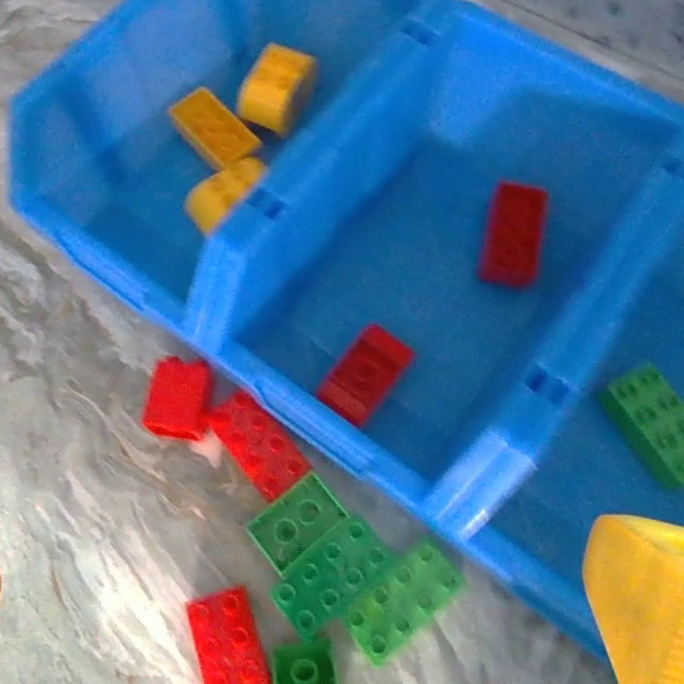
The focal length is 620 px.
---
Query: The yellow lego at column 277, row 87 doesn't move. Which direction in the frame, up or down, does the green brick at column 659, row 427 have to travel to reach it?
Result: up
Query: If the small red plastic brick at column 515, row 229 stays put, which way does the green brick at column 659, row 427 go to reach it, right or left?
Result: left
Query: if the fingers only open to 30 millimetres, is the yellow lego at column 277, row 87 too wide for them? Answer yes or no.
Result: Yes.
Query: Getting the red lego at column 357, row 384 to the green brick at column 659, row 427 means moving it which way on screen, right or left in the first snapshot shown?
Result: right
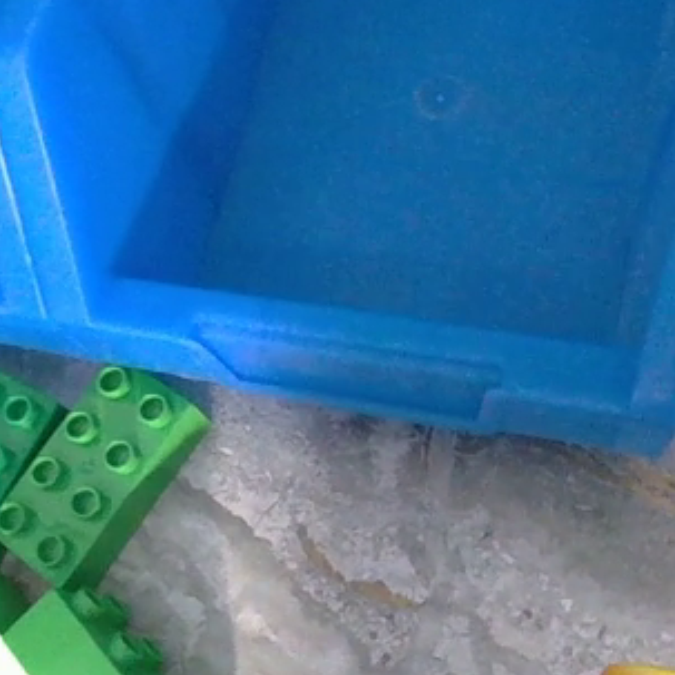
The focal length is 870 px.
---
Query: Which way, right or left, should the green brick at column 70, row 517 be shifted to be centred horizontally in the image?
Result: right
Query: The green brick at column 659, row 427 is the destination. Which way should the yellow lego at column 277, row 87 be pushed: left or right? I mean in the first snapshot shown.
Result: right
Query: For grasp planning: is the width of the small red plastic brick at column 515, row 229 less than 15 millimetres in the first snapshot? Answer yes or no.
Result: No.
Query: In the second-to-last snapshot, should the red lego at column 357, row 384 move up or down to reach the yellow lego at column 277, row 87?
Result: up
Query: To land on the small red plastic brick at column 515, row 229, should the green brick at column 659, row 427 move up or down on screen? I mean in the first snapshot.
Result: up
